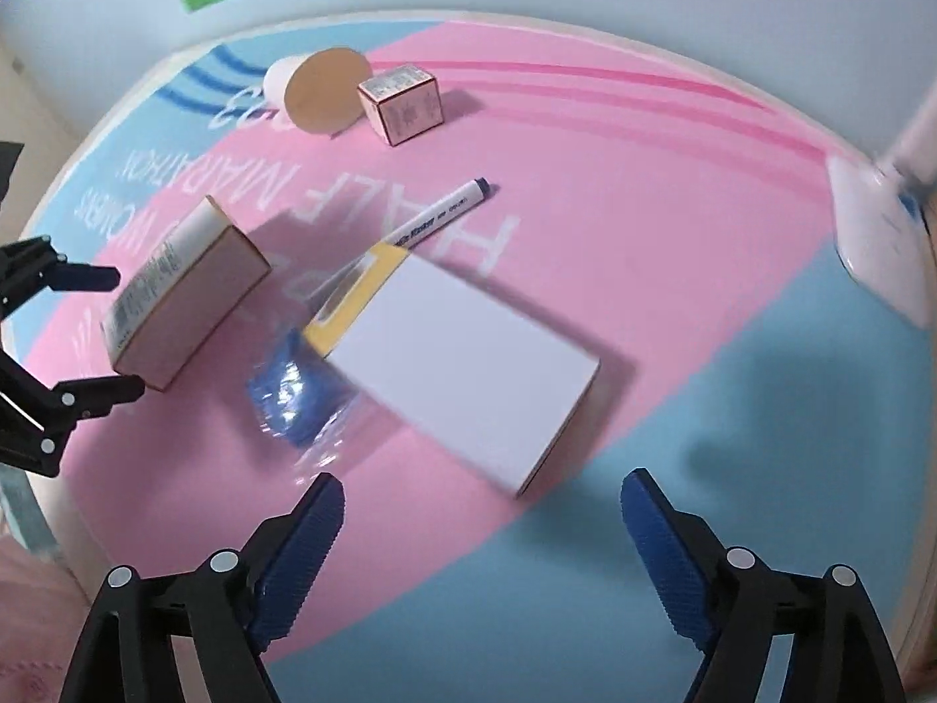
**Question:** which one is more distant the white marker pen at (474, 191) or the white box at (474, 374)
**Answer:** The white marker pen.

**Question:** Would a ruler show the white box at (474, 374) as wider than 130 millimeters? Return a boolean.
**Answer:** False

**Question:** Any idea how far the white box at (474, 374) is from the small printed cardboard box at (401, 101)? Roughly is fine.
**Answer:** 19 centimeters.

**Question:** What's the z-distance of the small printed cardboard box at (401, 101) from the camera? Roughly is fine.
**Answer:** 22 centimeters.

